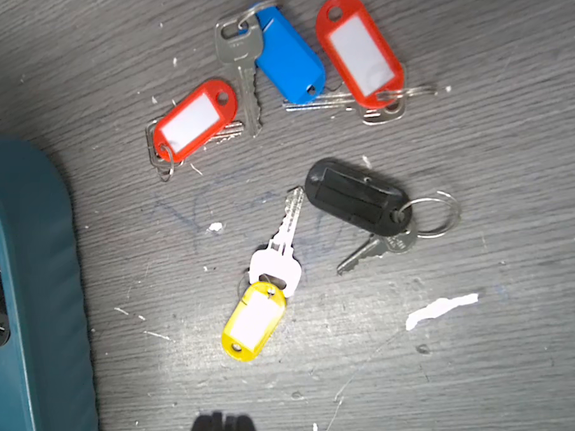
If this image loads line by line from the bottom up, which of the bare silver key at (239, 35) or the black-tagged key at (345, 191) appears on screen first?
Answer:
The black-tagged key.
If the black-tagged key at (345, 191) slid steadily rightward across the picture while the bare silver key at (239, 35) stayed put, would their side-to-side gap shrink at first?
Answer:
No.
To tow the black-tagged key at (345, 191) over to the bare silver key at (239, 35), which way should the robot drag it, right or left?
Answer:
Left.
